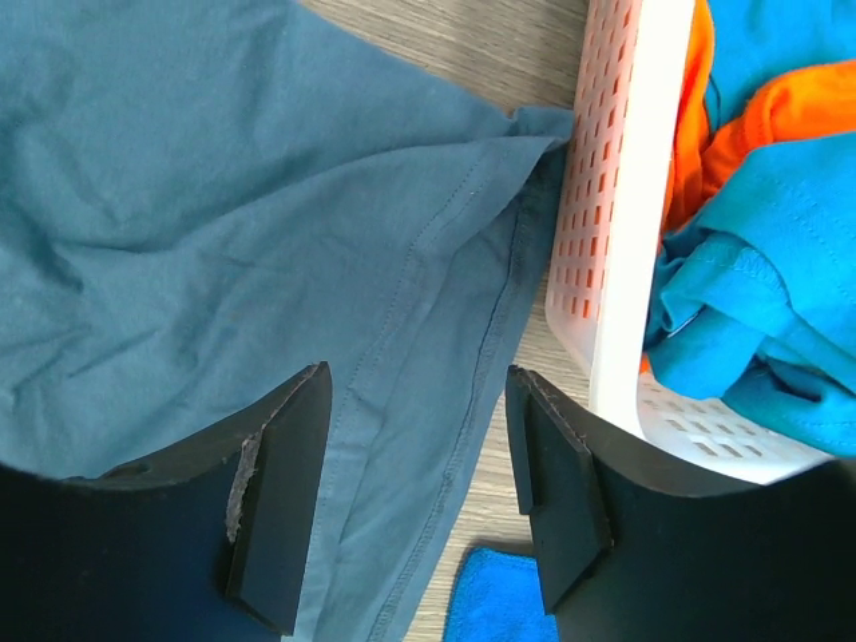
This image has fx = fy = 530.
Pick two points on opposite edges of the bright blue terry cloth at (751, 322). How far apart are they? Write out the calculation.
Actual size ≈ 8.9 cm
Endpoints: (751, 154), (751, 419)
Size in pixels = 419 - 154 = 265 px
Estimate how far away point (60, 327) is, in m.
0.19
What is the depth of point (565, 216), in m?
0.22
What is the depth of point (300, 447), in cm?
11.5
